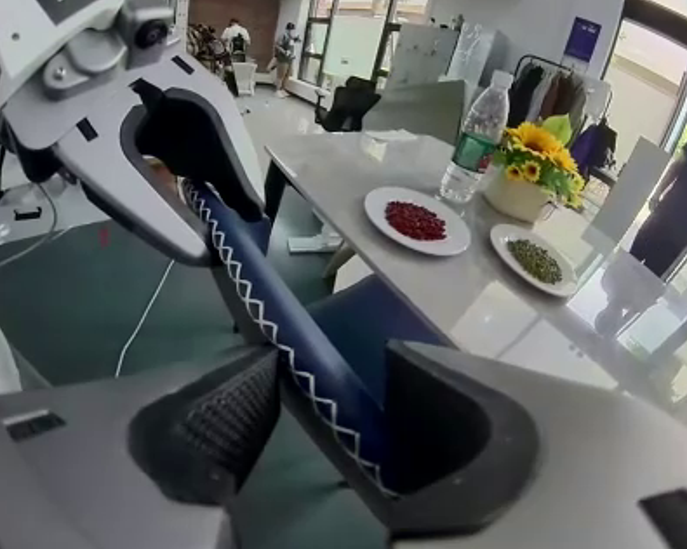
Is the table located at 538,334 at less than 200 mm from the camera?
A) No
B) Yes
A
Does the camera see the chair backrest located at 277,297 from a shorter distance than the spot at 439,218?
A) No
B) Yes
B
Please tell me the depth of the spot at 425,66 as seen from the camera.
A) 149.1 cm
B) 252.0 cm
B
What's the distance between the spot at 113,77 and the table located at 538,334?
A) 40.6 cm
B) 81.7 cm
A
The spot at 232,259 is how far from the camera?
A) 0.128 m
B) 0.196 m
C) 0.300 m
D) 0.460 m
A
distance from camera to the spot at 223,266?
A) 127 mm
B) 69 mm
A
